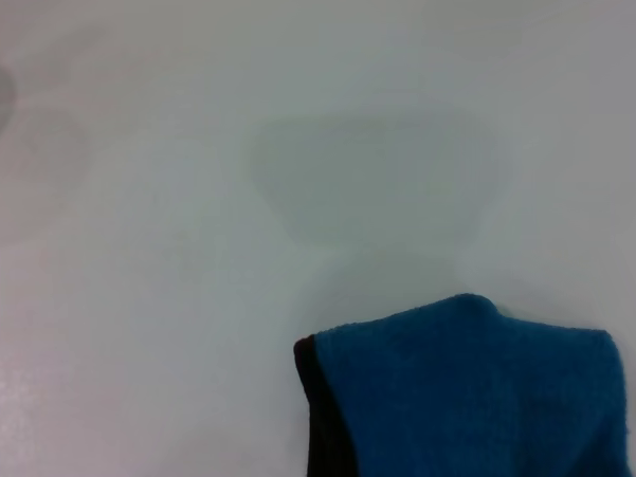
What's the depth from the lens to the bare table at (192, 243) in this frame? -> Roughly 26.3 cm.
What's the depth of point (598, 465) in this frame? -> Roughly 19.3 cm.
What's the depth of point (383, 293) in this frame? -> Roughly 24.0 cm.
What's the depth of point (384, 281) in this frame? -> Roughly 24.2 cm.
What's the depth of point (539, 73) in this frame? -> Roughly 26.9 cm.
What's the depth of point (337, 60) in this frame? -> Roughly 29.1 cm.
